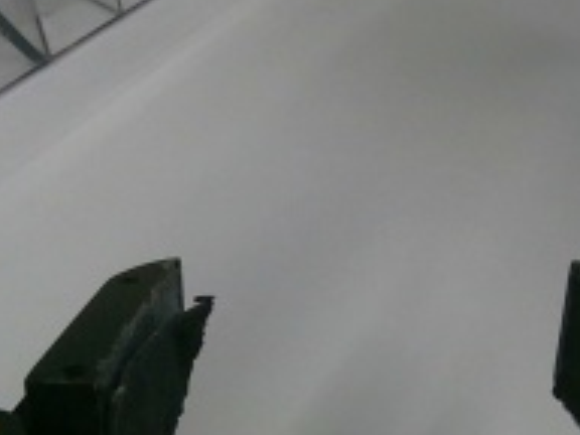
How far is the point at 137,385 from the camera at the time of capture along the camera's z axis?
0.077 meters

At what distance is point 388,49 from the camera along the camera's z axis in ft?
0.991

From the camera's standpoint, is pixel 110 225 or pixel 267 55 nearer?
pixel 110 225

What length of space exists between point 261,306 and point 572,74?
0.608 feet

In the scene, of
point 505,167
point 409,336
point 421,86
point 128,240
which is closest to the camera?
point 409,336

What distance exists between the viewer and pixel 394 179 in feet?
0.828

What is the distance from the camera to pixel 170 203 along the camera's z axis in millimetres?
241

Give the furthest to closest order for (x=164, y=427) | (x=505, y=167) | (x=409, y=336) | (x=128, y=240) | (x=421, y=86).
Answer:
(x=421, y=86) > (x=505, y=167) > (x=128, y=240) > (x=409, y=336) > (x=164, y=427)

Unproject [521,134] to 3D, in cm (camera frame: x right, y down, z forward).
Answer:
(9.6, -3.4, 27.1)

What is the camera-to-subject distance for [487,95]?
28.5cm

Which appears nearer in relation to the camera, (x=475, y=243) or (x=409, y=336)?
(x=409, y=336)

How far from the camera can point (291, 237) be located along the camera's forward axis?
9.18 inches

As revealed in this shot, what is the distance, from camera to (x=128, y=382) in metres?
0.075

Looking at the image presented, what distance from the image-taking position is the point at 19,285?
217 mm

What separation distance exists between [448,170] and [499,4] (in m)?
0.121

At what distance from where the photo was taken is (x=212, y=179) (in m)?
0.249

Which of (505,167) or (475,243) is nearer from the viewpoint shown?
(475,243)

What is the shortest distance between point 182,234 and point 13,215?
60 millimetres

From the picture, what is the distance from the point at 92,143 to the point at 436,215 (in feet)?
0.441

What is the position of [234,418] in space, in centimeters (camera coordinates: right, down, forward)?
(-1.6, 5.9, 19.0)

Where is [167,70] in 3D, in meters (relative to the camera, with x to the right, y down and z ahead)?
(-0.052, -0.062, 0.288)

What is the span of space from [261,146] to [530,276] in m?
0.112

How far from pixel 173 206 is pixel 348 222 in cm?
6.4
